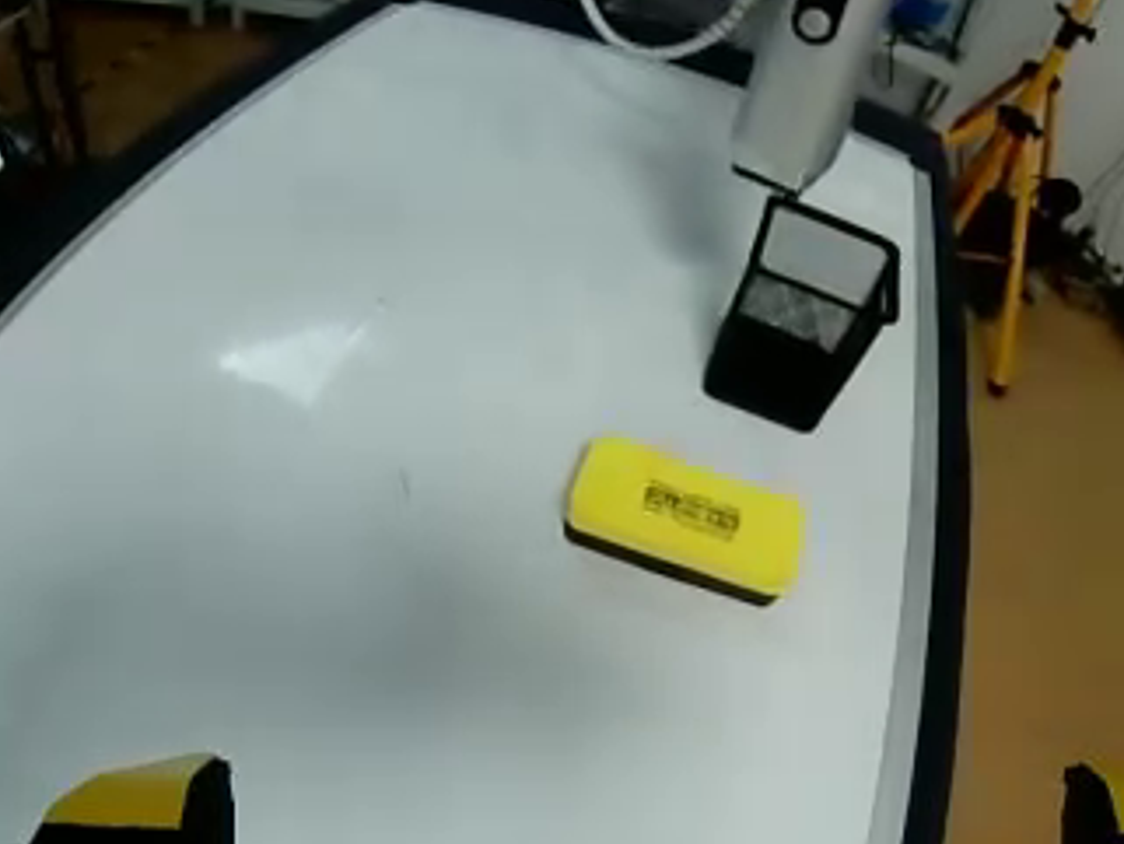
[INFO] sensor-to-eraser at pixel (684, 520) distance: 0.338 m.
[INFO] the eraser at pixel (684, 520) real-world length: 0.112 m.
